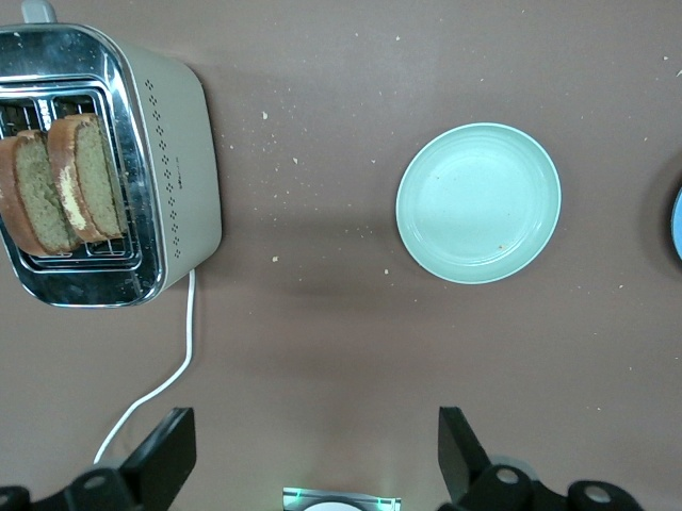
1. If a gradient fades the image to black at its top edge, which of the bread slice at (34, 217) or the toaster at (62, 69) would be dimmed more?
The toaster
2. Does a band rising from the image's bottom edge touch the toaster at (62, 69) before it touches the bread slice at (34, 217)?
No
